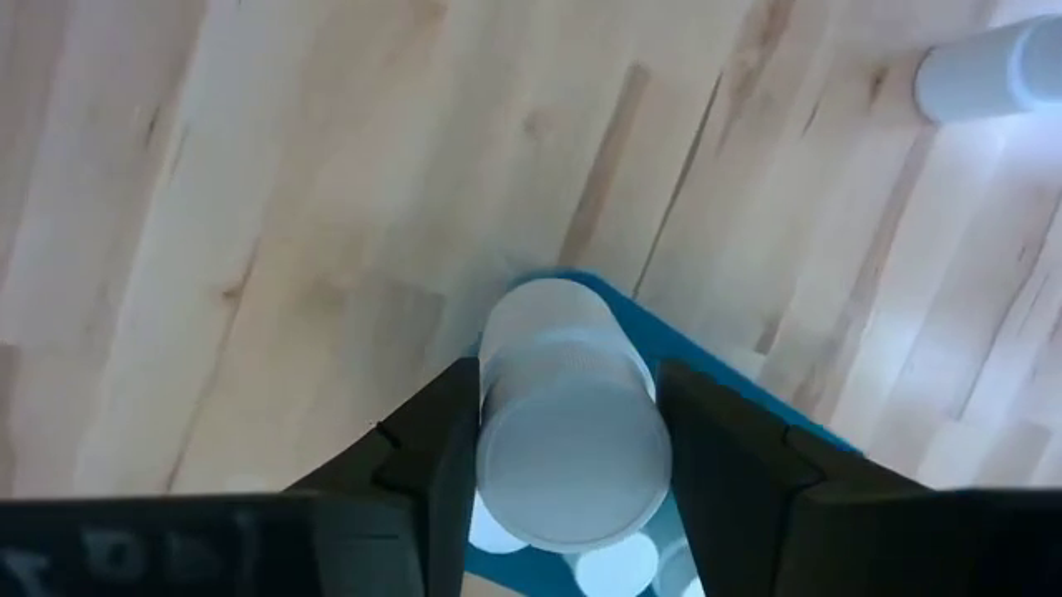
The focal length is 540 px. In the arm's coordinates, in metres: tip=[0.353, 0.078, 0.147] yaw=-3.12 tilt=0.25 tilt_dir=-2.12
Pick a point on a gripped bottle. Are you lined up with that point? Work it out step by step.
Gripped bottle: at (569, 413)
Spot straight below the gripper: (578, 386)
Offset right in the picture: about -0.006 m
Offset up in the picture: about 0.002 m
Picture right, in the arm's axes = (cos(yaw), sin(yaw)) = (cos(-3.12), sin(-3.12)) = (-1.000, -0.022)
Picture up, in the arm's axes = (-sin(yaw), cos(yaw)) = (0.022, -1.000)
Move = offset right * picture right + offset up * picture up = -0.006 * (-1.000, -0.022) + 0.002 * (0.022, -1.000) = (0.006, -0.002) m
New position = tip + move = (0.353, 0.078) + (0.006, -0.002) = (0.359, 0.076) m
Length of the move = sqrt(0.006^2 + (-0.002)^2) = 0.006 m
Lined up (within 0.02 m)? 0.006 < 0.02, so yes
